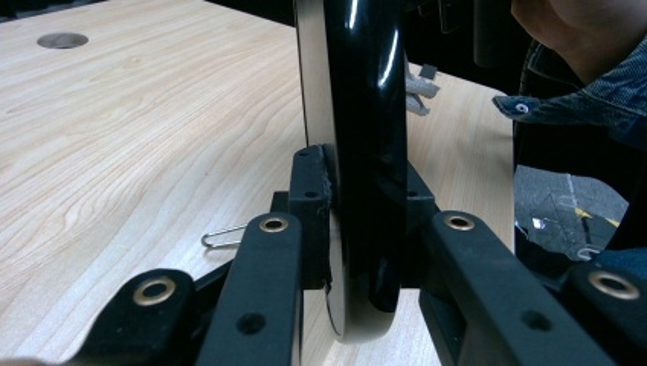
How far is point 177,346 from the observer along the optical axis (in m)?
0.05

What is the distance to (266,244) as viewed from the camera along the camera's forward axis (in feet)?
0.23

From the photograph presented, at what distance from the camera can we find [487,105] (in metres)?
0.41

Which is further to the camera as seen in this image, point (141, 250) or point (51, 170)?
point (51, 170)

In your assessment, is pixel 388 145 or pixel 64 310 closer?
pixel 388 145

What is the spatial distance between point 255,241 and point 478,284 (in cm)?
4.4

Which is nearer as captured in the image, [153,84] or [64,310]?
[64,310]

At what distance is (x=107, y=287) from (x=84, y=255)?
0.03 m

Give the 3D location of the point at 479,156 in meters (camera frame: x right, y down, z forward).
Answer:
(0.155, -0.027, 0.328)

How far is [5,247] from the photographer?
7.51 inches

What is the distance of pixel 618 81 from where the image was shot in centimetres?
20.9

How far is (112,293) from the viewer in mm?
180

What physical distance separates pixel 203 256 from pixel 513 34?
267 millimetres

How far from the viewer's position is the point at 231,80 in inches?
14.64

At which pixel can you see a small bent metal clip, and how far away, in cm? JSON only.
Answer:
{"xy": [225, 235], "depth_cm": 21.8}

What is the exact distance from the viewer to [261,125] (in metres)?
0.32

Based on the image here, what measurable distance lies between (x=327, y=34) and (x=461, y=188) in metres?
0.26

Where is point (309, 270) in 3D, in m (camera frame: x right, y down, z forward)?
(-0.004, 0.023, 0.087)
